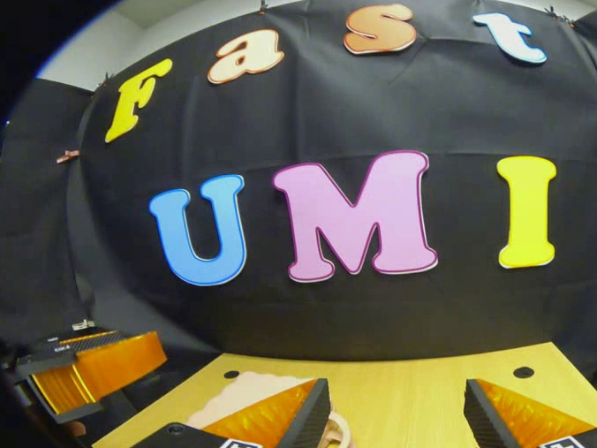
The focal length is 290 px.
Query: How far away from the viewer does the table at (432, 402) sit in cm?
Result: ~46.4 cm
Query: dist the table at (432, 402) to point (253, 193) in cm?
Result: ~72.2 cm
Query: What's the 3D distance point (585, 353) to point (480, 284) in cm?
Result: ~53.1 cm
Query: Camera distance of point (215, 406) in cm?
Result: ~59.1 cm
